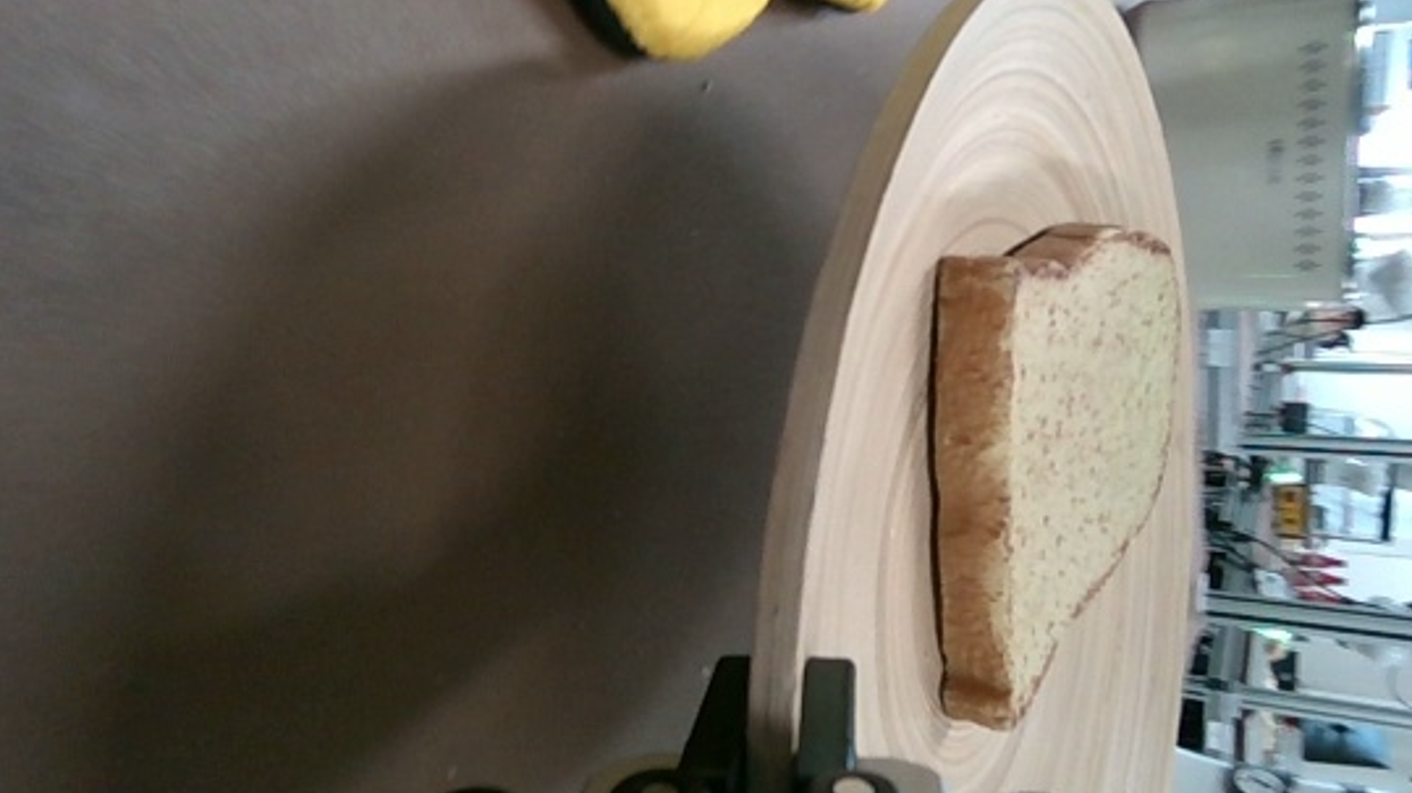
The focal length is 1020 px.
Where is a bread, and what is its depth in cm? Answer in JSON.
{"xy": [1059, 443], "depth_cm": 24.7}
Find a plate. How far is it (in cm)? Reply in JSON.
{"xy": [889, 391], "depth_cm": 20.4}
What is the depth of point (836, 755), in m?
0.129
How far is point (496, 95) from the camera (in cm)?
20.7
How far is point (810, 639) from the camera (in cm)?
14.1
